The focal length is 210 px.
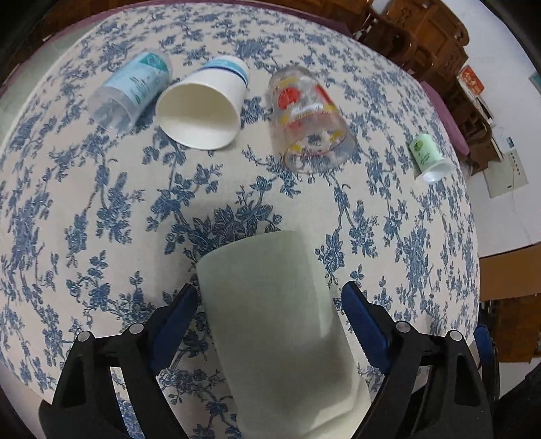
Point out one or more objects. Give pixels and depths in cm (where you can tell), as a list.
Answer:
- clear blue-print cup (130, 89)
- small green cup (428, 157): 22.6 cm
- white paper cup (203, 108): 13.4 cm
- large pale cream cup (277, 324): 8.9 cm

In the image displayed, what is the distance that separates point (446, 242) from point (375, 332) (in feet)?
1.00

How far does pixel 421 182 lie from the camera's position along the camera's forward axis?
259 mm

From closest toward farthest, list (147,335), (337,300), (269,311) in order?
(147,335), (269,311), (337,300)

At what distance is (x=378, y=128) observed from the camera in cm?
25.4

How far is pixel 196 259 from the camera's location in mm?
149

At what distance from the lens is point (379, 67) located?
0.35 m

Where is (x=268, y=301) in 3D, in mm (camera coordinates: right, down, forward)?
(-1, 33, 92)

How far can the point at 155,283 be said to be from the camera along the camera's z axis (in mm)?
136

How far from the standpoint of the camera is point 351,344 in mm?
167

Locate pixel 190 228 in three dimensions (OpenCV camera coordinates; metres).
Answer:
(-0.062, -0.001, 0.153)

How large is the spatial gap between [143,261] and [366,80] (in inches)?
17.69

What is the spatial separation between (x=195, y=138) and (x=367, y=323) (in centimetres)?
18.4

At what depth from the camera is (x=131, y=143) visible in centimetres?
15.1

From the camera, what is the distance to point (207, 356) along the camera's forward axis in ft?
0.44

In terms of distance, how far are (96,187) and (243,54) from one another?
0.26 metres

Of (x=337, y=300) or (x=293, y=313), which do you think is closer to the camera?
(x=293, y=313)

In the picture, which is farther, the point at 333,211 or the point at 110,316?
the point at 333,211
